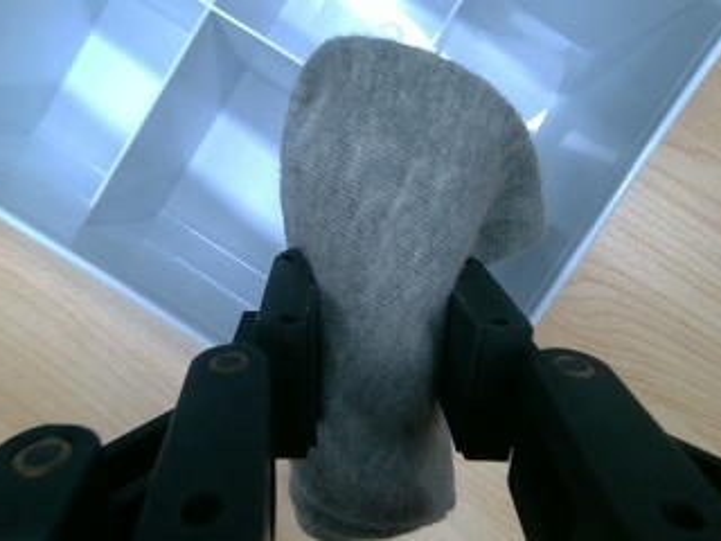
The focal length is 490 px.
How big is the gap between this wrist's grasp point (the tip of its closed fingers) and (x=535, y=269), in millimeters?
58

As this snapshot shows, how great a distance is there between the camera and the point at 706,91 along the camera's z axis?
205mm

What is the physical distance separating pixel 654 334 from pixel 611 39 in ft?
0.395

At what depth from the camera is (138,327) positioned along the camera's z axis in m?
0.205

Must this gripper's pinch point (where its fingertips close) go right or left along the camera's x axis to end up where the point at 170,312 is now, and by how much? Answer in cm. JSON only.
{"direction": "left", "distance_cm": 5.3}

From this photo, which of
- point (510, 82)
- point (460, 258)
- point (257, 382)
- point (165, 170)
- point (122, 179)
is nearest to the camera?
point (257, 382)

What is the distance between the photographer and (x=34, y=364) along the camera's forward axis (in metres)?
0.205

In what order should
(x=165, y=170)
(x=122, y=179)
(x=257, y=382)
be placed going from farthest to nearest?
(x=165, y=170)
(x=122, y=179)
(x=257, y=382)

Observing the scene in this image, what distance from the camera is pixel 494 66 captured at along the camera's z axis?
19.9 cm

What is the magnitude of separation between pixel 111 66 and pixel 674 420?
11.00 inches

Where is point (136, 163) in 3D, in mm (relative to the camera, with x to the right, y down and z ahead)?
(-73, -35, 155)

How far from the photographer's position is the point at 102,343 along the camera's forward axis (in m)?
0.205

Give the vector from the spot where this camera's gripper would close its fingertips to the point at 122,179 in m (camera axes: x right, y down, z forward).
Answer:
(-0.079, -0.036, 0.040)

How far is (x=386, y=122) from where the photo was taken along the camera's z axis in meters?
0.079

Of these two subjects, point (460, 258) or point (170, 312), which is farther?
point (170, 312)

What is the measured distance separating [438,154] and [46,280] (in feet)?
0.629

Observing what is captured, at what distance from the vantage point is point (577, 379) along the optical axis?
68 mm

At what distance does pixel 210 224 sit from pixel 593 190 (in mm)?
140

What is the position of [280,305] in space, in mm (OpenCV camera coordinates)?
(-13, 6, 79)

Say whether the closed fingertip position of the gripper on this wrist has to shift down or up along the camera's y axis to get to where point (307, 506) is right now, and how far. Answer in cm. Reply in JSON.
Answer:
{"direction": "down", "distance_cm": 3.8}

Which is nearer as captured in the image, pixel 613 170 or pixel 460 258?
pixel 460 258

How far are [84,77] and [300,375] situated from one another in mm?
182

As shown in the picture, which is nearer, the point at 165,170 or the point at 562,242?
the point at 562,242

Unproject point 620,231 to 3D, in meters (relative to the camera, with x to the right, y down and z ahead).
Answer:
(0.108, -0.016, 0.209)

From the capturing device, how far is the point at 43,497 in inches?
1.90

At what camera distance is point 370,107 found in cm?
7.9

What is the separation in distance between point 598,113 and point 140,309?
0.624 ft
